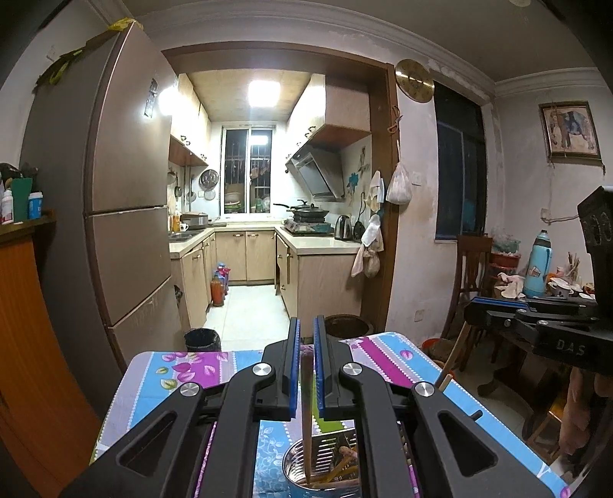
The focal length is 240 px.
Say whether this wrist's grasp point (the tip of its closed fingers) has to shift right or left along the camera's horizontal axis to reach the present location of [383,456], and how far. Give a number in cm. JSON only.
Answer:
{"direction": "right", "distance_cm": 2.0}

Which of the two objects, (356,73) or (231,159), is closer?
(356,73)

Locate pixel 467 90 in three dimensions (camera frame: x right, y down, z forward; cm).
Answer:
(145.4, -152.5, 131.1)

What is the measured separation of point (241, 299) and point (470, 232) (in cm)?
253.6

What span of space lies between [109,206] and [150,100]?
19.08 inches

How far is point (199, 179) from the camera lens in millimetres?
2971

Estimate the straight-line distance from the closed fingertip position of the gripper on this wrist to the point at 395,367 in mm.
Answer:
497

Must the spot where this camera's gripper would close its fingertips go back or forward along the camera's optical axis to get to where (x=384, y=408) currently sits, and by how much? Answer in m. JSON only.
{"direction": "back", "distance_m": 0.070}

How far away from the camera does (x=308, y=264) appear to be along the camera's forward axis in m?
1.62

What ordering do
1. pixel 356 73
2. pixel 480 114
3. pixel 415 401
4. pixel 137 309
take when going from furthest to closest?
pixel 480 114 > pixel 356 73 > pixel 137 309 > pixel 415 401

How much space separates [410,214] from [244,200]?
2.60 metres

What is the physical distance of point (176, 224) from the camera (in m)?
2.46

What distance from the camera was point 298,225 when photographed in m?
2.14

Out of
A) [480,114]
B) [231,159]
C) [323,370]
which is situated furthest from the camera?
[231,159]

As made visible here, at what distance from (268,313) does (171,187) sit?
6.211ft

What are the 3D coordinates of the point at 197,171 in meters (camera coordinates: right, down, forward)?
(-1.538, -1.270, 2.930)

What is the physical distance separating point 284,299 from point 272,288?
25.28 inches

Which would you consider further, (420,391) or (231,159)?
(231,159)

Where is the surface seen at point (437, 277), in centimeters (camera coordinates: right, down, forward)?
(100.4, 12.6, 159.9)

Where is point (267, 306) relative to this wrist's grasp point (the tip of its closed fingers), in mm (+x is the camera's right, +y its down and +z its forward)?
(-418, 465, 2400)

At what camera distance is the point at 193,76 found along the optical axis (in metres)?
1.47

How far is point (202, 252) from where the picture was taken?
82.65 inches

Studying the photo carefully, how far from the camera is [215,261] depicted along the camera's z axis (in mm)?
2725

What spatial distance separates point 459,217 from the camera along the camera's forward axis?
5.393ft

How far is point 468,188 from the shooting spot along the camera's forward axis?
162.0 centimetres

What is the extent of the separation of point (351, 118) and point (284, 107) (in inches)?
60.28

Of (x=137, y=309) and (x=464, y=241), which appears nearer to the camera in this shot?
(x=137, y=309)
